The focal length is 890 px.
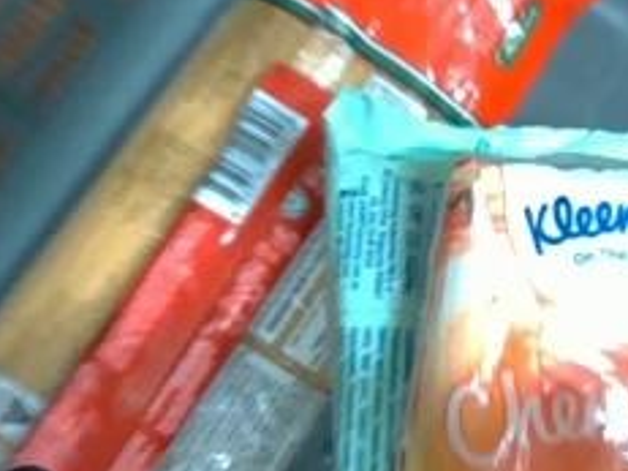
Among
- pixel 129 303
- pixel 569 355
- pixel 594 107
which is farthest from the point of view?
pixel 594 107

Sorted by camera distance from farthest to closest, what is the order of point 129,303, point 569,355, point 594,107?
point 594,107 → point 129,303 → point 569,355

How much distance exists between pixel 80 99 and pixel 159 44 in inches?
1.05

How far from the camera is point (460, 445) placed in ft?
0.44

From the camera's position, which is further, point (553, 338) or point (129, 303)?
point (129, 303)

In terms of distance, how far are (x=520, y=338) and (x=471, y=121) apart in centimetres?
11.9

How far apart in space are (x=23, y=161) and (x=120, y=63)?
3.7 cm

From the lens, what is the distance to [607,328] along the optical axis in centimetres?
13.1

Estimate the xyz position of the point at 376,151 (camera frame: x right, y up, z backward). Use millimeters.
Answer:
(12, 16, -168)

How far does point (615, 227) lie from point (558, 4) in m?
0.14

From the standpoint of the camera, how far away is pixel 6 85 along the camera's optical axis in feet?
0.77

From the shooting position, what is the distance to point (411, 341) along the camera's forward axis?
0.16 meters

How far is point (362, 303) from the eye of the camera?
16.3cm

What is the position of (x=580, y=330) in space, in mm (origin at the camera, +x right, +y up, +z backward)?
(41, -15, -132)

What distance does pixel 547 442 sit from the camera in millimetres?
131

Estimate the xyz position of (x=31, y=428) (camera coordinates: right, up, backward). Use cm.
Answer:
(-6.4, -4.5, -22.9)

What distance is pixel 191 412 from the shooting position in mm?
226

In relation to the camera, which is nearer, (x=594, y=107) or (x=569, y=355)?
(x=569, y=355)

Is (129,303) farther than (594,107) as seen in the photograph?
No

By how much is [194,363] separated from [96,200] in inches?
2.13

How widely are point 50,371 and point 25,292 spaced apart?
24 millimetres

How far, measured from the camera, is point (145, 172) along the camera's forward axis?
246mm

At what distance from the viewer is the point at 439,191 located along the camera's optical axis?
0.533 ft
